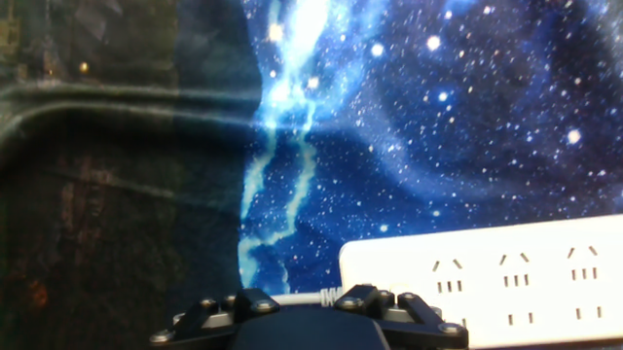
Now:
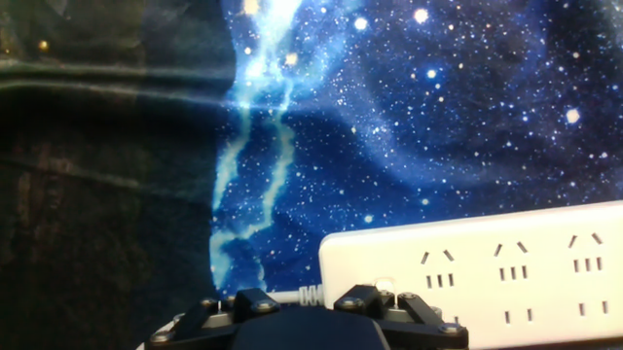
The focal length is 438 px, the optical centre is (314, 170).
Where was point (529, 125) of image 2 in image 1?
[533, 145]
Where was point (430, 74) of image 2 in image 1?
[442, 97]
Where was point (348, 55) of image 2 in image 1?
[366, 79]
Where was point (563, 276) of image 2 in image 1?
[561, 284]
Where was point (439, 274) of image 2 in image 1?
[449, 281]
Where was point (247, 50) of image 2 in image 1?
[272, 73]
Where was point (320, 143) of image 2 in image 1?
[340, 159]
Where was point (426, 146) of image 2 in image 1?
[438, 162]
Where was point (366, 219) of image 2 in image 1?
[381, 228]
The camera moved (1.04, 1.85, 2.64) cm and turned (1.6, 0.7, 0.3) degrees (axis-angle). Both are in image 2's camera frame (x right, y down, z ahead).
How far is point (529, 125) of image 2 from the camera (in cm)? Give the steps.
Same point in image 1: (533, 145)
Lens distortion: small
Without the rotation = (533, 145) rotated by (-1.6, -0.7, -0.3) degrees = (526, 156)
Disparity in y = 156 - 125 = 31 px
Pixels from centre = 156 - 170 = -14 px
Depth = (focal length * move down - pixels from centre * move ahead) / disparity = (438 * 1.85 - (-14) * 2.64) / 31 = (810.3 - (-36.96)) / 31 = 847.26 / 31 = 27.3 cm
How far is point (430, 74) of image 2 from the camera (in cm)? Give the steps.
Same point in image 1: (442, 97)
Lens distortion: small
Without the rotation = (442, 97) rotated by (-1.6, -0.7, -0.3) degrees = (435, 109)
Disparity in y = 109 - 74 = 35 px
Pixels from centre = 109 - 170 = -61 px
Depth = (focal length * move down - pixels from centre * move ahead) / disparity = (438 * 1.85 - (-61) * 2.64) / 35 = (810.3 - (-161.04)) / 35 = 971.34 / 35 = 27.8 cm
